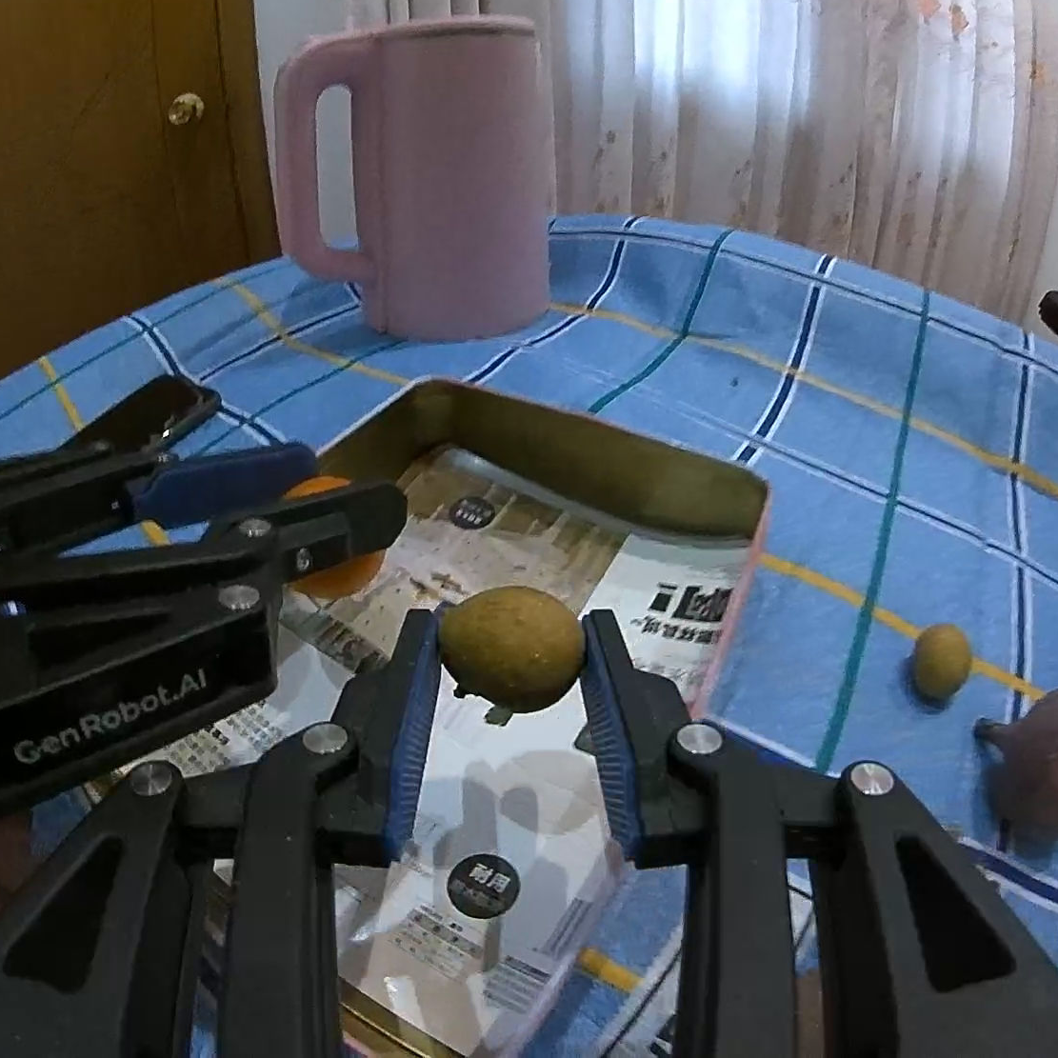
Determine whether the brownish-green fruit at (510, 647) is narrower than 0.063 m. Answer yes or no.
Yes.
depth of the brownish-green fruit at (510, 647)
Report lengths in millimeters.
104
